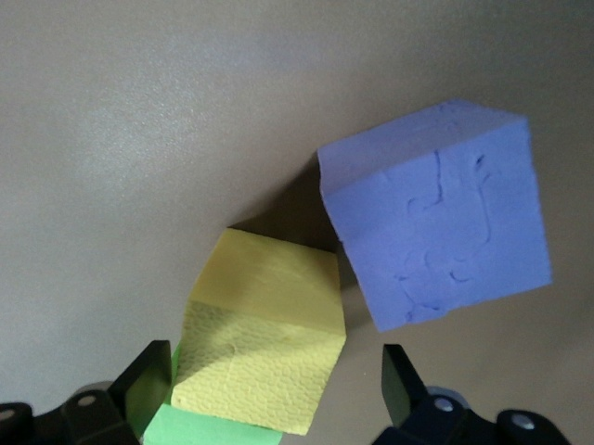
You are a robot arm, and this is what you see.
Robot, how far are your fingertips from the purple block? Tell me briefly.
approx 105 mm
